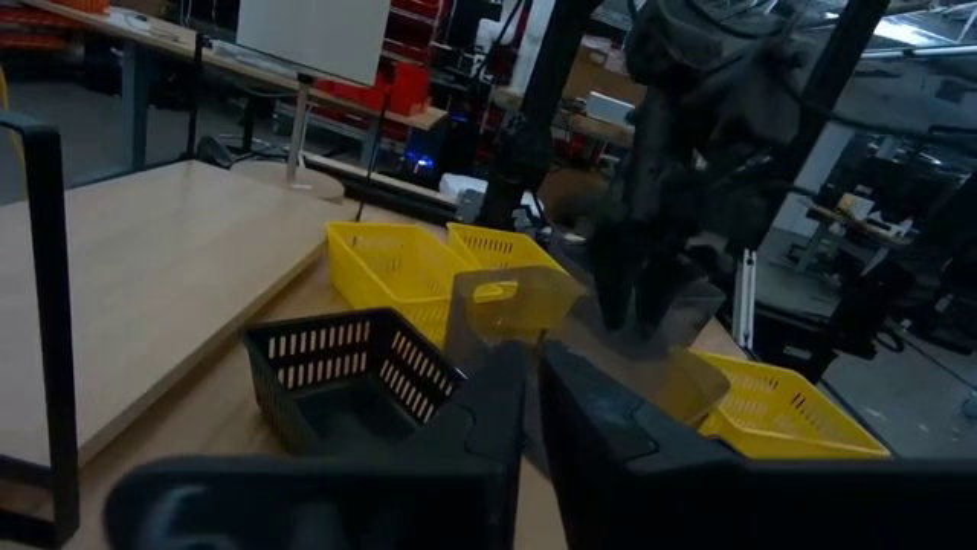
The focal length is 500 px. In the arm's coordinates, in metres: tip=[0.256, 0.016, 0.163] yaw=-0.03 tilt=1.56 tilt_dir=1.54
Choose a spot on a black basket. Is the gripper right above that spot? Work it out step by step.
Black basket: pixel (344, 367)
Going straight down, the gripper lands: below the image
Error right in the image ≈ -0.077 m
Error up in the image ≈ 0.233 m
Image right, in the arm's axes = (cos(yaw), sin(yaw)) = (cos(-0.03), sin(-0.03)) = (1.000, -0.030)
Image up, in the arm's axes = (-sin(yaw), cos(yaw)) = (0.030, 1.000)
Move = error right · image right + error up · image up = -0.077 · (1.000, -0.030) + 0.233 · (0.030, 1.000) = (-0.070, 0.235) m
Target = tip + move = (0.256, 0.016) + (-0.070, 0.235) = (0.186, 0.251) m
Length of the move = √((-0.070)² + 0.235²) = 0.245 m
Lined up (within 0.02 m)? 0.245 ≥ 0.02, so no
